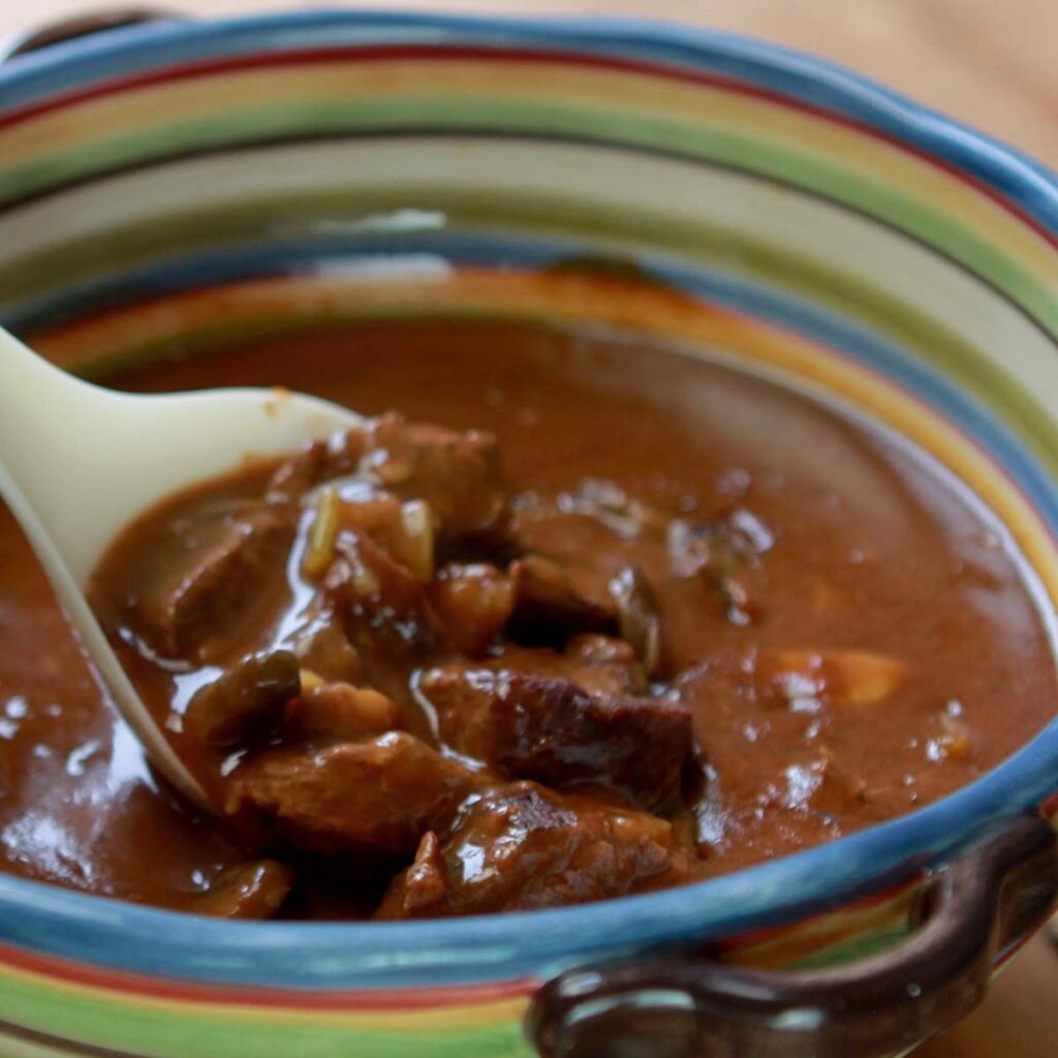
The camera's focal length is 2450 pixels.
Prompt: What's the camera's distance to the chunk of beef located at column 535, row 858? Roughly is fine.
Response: It's 32 cm away.

